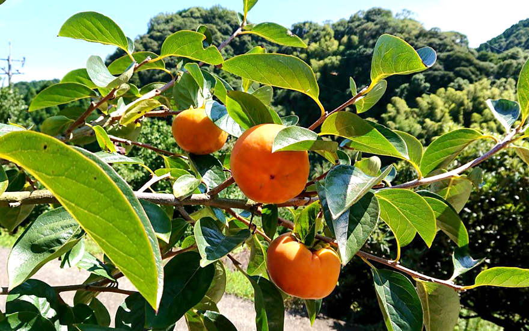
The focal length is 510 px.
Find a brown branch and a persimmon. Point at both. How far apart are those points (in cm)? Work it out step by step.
Brown branch: pixel (380, 260), depth: about 53.9 cm
Persimmon: pixel (267, 167), depth: about 42.8 cm
Difference in the image plane: about 15.6 cm
Depth difference = 53.9 - 42.8 = 11.1 cm
Total distance = sqrt(difference in the image plane^2 + depth difference^2) = sqrt(15.6^2 + 11.1^2) = 19.1 cm
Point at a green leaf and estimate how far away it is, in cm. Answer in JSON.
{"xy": [276, 72], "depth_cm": 45.4}
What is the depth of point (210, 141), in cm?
59.5
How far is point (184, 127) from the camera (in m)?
0.594
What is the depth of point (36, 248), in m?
0.465
